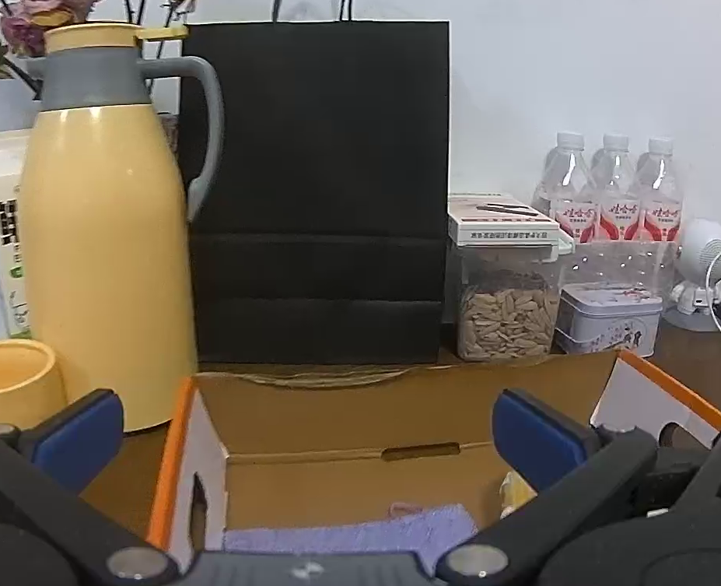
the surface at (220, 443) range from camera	15 in.
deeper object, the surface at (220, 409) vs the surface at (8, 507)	The surface at (220, 409).
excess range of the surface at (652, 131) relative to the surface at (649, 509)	22 in.
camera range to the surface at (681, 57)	24 in.
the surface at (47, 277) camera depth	15 in.
